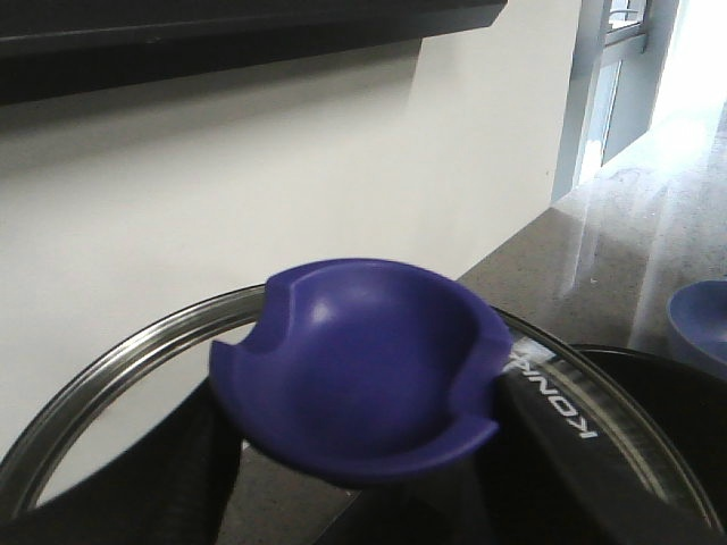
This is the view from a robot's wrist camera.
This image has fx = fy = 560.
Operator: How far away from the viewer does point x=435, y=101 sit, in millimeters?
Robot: 531 millimeters
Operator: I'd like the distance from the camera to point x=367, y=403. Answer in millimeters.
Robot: 113 millimeters
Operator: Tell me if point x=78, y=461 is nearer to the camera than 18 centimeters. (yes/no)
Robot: No
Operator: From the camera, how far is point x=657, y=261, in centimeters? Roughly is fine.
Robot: 71 centimeters
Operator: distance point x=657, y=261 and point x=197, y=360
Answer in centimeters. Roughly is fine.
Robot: 59 centimeters
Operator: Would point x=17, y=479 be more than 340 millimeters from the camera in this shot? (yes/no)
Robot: No
